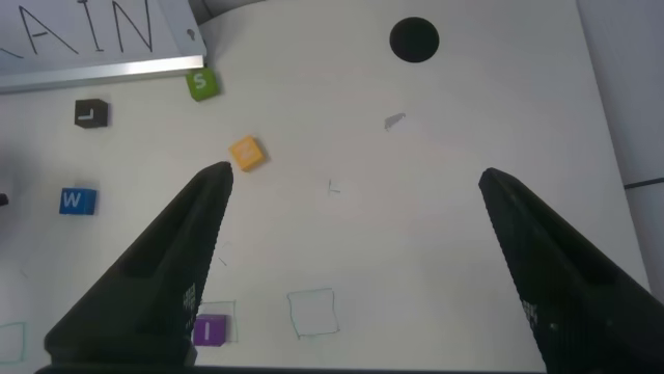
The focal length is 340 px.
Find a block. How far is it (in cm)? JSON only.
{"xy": [77, 198], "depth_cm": 37.4}
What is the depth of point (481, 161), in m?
0.380
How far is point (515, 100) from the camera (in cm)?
38.8
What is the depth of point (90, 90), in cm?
40.6
